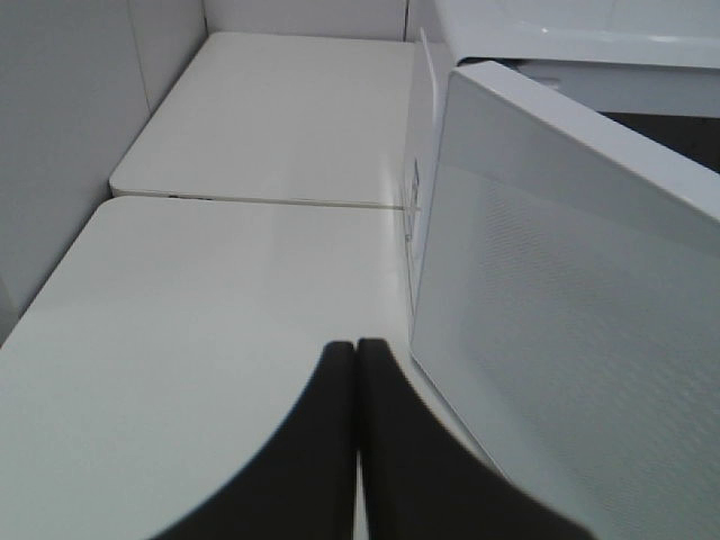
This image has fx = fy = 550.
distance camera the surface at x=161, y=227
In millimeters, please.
Close to 612 millimeters.

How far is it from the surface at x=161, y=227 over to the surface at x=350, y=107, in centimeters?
I get 38.8 centimeters.

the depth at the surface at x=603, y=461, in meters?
Around 0.293 meters.

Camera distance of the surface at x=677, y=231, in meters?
0.221 meters from the camera.

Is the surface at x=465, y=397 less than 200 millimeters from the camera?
nope

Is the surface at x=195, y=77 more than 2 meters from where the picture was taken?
nope

